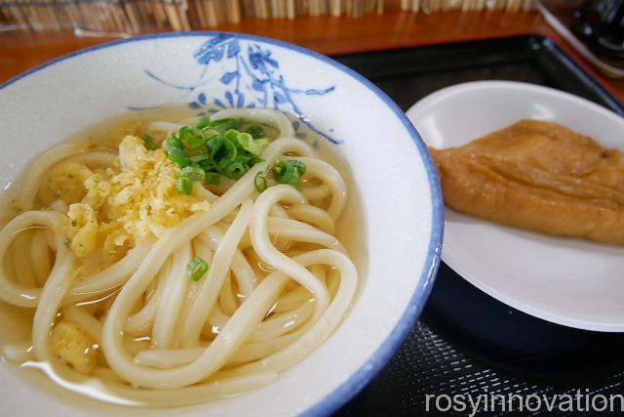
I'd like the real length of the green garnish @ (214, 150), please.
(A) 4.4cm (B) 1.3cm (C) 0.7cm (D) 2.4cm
(A)
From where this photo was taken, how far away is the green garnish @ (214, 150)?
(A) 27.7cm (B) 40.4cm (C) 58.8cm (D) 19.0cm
(A)
